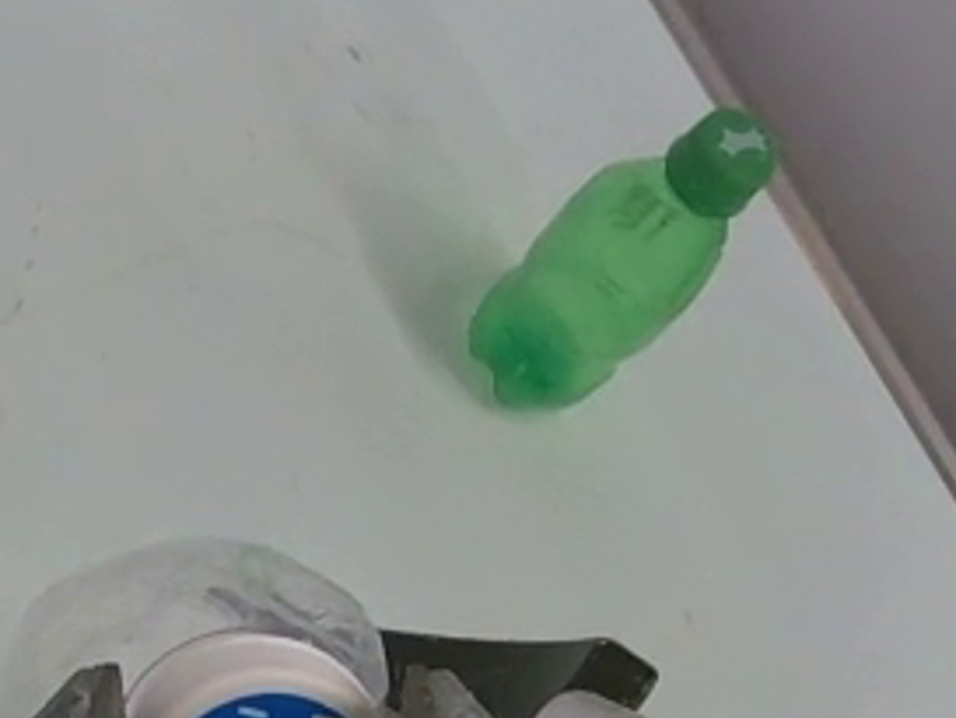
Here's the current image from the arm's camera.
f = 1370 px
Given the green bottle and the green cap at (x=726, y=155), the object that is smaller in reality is the green cap.
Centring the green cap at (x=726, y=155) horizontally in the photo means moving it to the left.
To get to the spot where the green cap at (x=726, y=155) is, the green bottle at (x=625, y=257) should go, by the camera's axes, 2 centimeters right, 2 centimeters up and 5 centimeters back.
